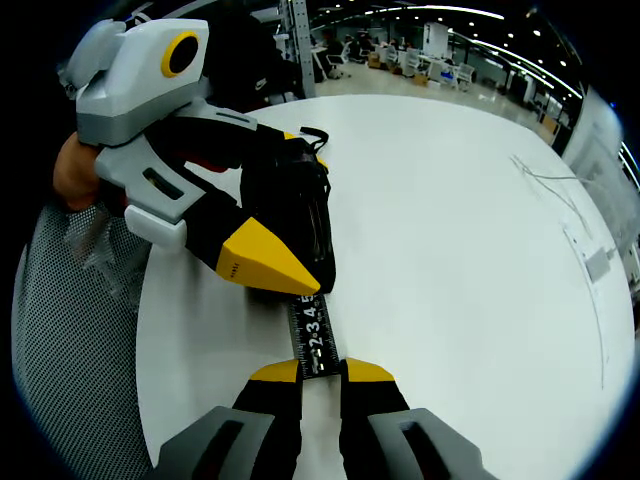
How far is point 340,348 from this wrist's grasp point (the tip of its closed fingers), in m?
0.009

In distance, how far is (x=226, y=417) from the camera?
0.047 metres

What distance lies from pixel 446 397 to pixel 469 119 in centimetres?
51.2

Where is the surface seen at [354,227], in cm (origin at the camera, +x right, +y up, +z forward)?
(2.8, 2.3, 17.7)

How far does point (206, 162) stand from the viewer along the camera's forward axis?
13.8cm

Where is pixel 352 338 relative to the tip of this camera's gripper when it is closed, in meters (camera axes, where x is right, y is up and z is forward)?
(0.016, 0.006, 0.007)

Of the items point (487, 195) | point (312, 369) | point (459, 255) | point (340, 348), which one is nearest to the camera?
point (312, 369)

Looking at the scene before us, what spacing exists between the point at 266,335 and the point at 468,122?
0.510m

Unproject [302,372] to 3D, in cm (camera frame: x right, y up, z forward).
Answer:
(-1.0, -6.0, 9.5)

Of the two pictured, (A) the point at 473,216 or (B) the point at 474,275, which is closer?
(B) the point at 474,275

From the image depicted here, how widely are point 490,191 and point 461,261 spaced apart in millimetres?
126

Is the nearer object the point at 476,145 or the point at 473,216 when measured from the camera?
the point at 473,216

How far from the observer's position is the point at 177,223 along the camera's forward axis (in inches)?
2.74

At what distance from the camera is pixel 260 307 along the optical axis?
15.0 centimetres

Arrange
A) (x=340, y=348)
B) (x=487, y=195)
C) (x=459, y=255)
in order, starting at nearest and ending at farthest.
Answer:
(x=340, y=348) → (x=459, y=255) → (x=487, y=195)

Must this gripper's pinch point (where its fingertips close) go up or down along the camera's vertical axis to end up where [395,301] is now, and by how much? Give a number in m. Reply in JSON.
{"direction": "up", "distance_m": 0.028}

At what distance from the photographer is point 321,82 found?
8.231 feet

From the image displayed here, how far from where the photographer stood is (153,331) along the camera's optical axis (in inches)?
5.46

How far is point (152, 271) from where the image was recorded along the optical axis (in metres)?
0.173

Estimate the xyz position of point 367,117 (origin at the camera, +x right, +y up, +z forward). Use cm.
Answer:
(7.6, 22.9, 29.5)

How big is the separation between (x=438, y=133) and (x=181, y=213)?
358 mm

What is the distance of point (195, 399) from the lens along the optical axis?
111 mm

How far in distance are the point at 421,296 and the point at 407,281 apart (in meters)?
0.016

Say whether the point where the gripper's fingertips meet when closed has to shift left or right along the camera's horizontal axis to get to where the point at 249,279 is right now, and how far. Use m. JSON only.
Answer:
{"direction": "left", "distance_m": 0.036}

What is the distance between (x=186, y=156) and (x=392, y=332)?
19.6 centimetres

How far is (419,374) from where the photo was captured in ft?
0.374
